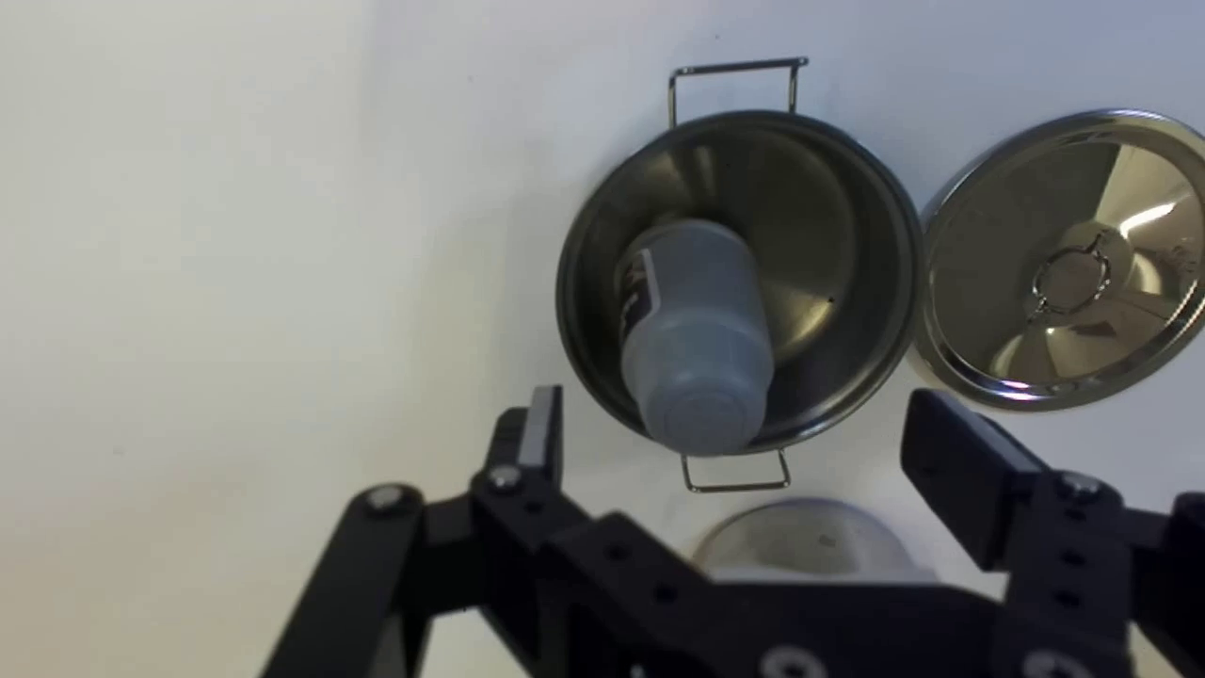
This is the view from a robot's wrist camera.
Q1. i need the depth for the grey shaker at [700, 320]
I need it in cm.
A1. 17 centimeters

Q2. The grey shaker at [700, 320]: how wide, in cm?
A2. 4 centimeters

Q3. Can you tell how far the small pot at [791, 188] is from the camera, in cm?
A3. 20 centimeters

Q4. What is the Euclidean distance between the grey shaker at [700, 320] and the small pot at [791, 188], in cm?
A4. 6 centimeters

